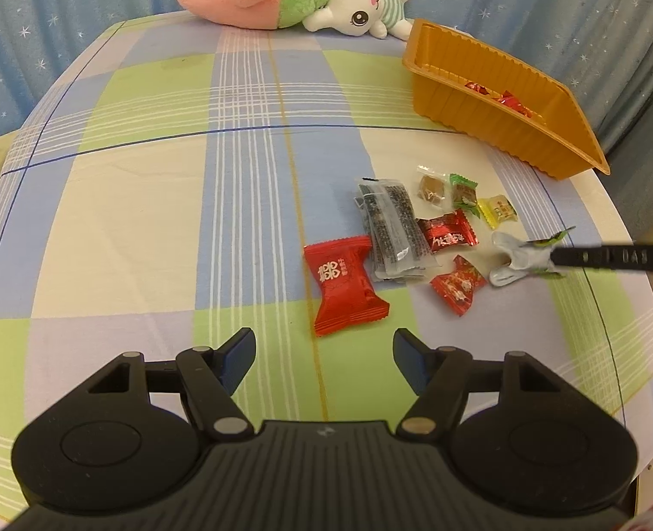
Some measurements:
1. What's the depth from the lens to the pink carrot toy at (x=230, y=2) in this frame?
32.5 cm
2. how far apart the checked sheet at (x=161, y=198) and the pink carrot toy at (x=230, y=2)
32.8 cm
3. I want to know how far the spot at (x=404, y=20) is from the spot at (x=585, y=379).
56.9 cm
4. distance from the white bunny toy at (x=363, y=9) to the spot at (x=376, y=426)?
51.8 cm
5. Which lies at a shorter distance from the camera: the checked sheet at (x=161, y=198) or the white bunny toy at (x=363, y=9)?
the checked sheet
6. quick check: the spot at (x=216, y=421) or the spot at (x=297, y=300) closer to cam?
the spot at (x=216, y=421)
